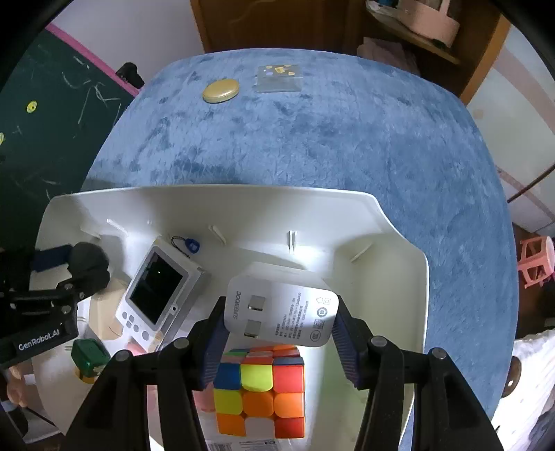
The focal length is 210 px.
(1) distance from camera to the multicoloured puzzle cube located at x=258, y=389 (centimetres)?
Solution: 9.8 centimetres
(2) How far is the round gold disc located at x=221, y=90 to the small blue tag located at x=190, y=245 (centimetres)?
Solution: 21.1 centimetres
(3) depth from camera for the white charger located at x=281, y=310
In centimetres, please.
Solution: 9.6 centimetres
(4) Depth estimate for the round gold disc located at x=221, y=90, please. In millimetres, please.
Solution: 222 millimetres
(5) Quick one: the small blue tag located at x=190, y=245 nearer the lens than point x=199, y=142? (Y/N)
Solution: Y
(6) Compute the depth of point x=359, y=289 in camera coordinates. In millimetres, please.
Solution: 157 millimetres
